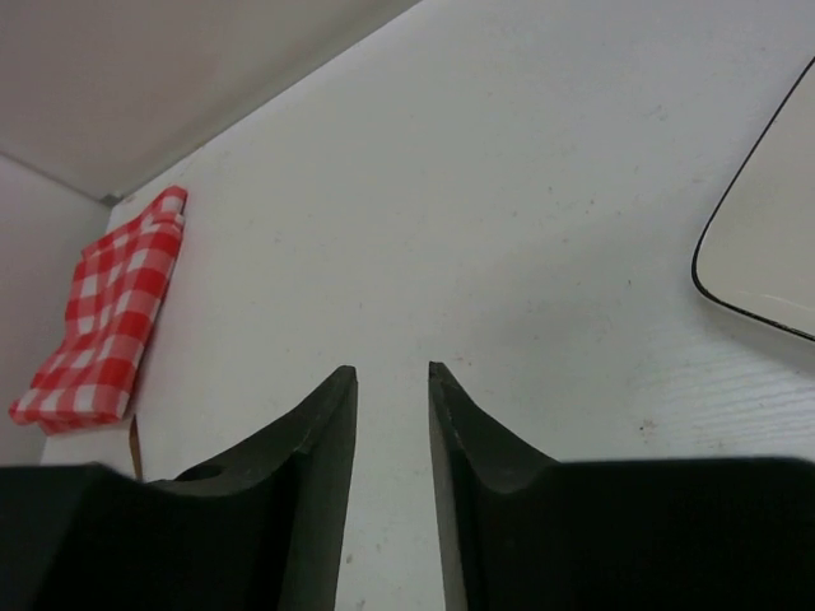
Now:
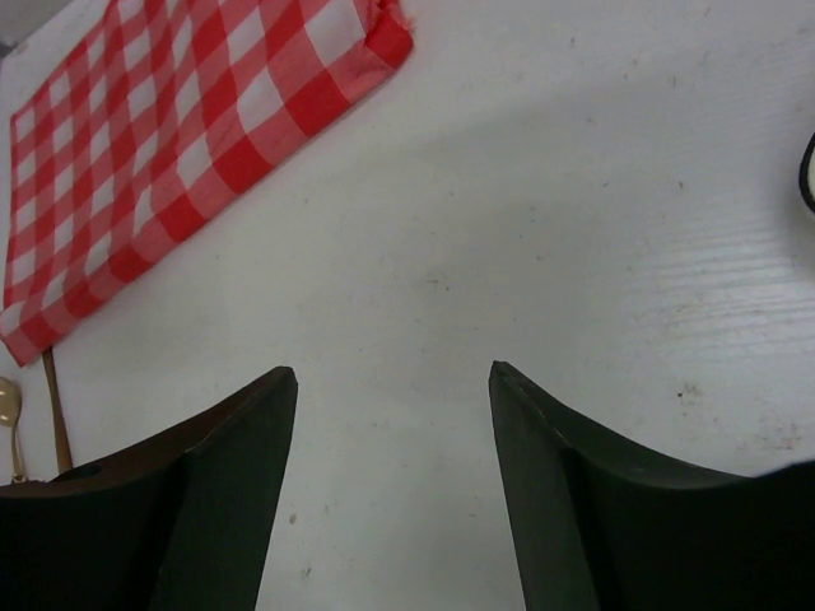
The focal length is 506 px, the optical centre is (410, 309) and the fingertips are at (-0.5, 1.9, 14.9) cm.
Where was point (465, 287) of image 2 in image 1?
[483, 361]
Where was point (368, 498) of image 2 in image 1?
[412, 534]
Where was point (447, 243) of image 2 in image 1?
[468, 330]
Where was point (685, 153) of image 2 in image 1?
[630, 260]
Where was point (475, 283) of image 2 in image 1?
[490, 358]
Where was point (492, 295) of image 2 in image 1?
[503, 366]
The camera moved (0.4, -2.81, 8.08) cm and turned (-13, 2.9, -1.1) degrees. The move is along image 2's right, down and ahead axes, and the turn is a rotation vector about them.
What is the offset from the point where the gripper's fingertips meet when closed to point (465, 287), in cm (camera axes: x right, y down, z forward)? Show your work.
Match in image 1: (483, 361)
Lens distortion: small
With the camera's turn undone = (483, 361) rotated by (13, -2.9, 1.1) degrees = (457, 247)
Parallax in y = 247 - 287 = -40 px
Pixels from centre = 247 - 309 = -62 px
Depth = (focal length · move down - pixels from centre · move ahead) / parallax = (506 · (-2.81) - (-62) · 8.08) / (-40) = (-1421.86 - (-500.96)) / (-40) = -920.9 / (-40) = 23.0 cm
Right of the camera = (x - centre x) · depth / focal length = (465 - 410) · 23.0 / 506 = 2.5 cm
Down from the camera = (y - centre y) · depth / focal length = (287 - 309) · 23.0 / 506 = -1.0 cm
Offset = (right, down, depth) - fingertips = (2.5, -1.0, 23.0) - (-0.5, 1.9, 14.9) = (3.0, -2.9, 8.1) cm
Would the fingertips close on that exact spot? no
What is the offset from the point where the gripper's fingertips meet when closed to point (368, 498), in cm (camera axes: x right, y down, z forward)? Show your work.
Match in image 1: (412, 534)
Lens distortion: small
With the camera's turn undone = (412, 534) rotated by (13, -2.9, 1.1) degrees = (384, 407)
Parallax in y = 407 - 498 = -91 px
Pixels from centre = 407 - 309 = 98 px
Depth = (focal length · move down - pixels from centre · move ahead) / parallax = (506 · (-2.81) - 98 · 8.08) / (-91) = (-1421.86 - 791.84) / (-91) = -2213.7 / (-91) = 24.3 cm
Right of the camera = (x - centre x) · depth / focal length = (368 - 410) · 24.3 / 506 = -2.0 cm
Down from the camera = (y - centre y) · depth / focal length = (498 - 309) · 24.3 / 506 = 9.1 cm
Offset = (right, down, depth) - fingertips = (-2.0, 9.1, 24.3) - (-0.5, 1.9, 14.9) = (-1.5, 7.2, 9.4) cm
Would the fingertips close on that exact spot? no
